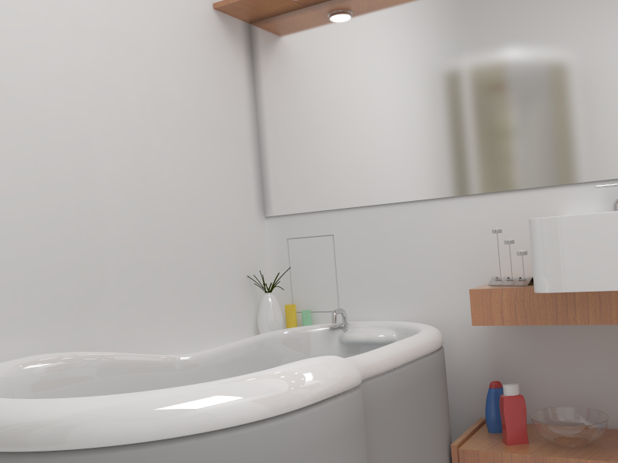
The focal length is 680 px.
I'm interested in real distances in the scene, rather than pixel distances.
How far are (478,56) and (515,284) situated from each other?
89 centimetres

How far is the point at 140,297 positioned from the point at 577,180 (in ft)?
5.25

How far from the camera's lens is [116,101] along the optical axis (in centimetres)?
235

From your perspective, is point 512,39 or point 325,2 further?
point 325,2

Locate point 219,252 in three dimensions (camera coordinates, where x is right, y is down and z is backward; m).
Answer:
(-0.37, 0.09, -2.77)

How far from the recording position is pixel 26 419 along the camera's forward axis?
117cm

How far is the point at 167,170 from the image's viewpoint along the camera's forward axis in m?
2.55

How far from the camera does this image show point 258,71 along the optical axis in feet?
10.1

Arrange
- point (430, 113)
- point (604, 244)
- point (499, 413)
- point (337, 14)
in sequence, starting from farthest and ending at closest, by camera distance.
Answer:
1. point (337, 14)
2. point (430, 113)
3. point (499, 413)
4. point (604, 244)

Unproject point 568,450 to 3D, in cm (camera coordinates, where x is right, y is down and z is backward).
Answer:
(84, 71, -217)

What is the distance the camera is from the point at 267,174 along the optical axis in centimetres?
307

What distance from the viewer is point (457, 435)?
2647mm

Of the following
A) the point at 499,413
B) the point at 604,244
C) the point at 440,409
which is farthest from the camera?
the point at 499,413

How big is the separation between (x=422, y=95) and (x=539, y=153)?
1.70 feet

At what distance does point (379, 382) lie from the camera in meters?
1.93

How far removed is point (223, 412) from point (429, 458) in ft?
3.83

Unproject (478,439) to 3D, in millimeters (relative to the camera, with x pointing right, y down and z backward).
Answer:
(596, 732, -2366)

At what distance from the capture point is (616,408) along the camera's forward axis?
235cm

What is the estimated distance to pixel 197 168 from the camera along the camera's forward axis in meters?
2.70

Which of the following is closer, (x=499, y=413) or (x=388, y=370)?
(x=388, y=370)

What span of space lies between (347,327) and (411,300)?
0.28 m

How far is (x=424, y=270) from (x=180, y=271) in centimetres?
96
